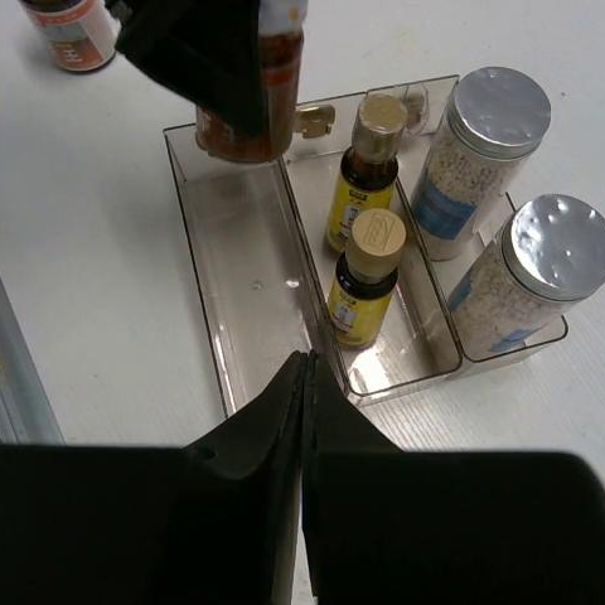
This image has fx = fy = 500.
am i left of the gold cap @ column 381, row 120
Yes.
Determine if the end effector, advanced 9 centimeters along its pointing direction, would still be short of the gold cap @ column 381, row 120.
Yes.
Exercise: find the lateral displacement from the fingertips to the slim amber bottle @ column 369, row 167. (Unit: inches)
Right 1.2 inches.
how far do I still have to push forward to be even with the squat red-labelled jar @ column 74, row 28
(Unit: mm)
Approximately 368 millimeters.
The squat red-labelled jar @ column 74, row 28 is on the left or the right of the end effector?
Left.
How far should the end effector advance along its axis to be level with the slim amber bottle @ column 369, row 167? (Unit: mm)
Approximately 172 millimeters.
